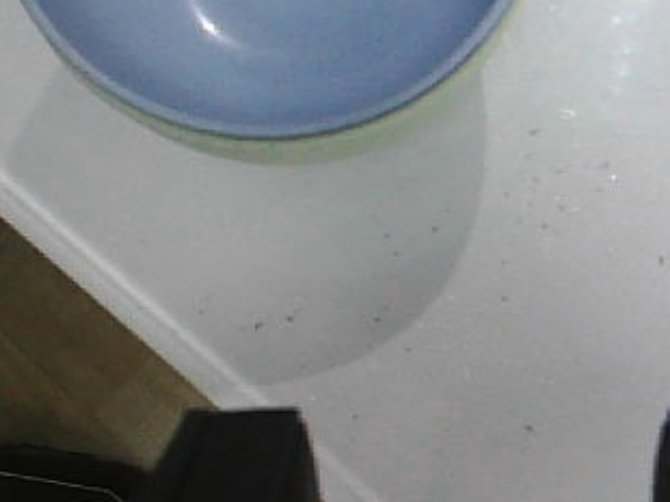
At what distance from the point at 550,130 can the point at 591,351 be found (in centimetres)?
6.8

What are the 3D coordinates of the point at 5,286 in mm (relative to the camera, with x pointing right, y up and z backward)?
(-326, -34, -1120)

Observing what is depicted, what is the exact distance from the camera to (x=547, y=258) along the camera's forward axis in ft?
0.994

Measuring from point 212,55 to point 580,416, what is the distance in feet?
0.478

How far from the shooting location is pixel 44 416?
107.6 centimetres

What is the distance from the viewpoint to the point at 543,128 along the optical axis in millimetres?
315

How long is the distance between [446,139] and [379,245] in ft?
0.127

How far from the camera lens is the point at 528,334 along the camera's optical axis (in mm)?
297

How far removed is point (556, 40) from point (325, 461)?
0.474ft

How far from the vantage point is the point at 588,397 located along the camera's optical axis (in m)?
0.291

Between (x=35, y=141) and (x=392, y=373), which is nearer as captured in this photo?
(x=392, y=373)

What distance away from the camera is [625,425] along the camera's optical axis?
287 millimetres

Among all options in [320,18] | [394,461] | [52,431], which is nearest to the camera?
[394,461]

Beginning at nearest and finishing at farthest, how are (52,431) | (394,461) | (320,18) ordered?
1. (394,461)
2. (320,18)
3. (52,431)

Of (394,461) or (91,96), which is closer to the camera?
(394,461)

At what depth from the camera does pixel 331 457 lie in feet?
0.961

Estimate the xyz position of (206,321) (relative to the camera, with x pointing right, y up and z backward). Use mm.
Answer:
(-36, -20, -308)

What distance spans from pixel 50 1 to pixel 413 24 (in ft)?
0.319

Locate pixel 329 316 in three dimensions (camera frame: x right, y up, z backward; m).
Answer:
(-0.001, -0.019, -0.305)

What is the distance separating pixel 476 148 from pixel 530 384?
72 millimetres

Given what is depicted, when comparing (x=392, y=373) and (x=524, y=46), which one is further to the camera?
(x=524, y=46)

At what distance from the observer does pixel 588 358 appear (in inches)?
11.55

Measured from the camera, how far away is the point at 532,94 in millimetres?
318
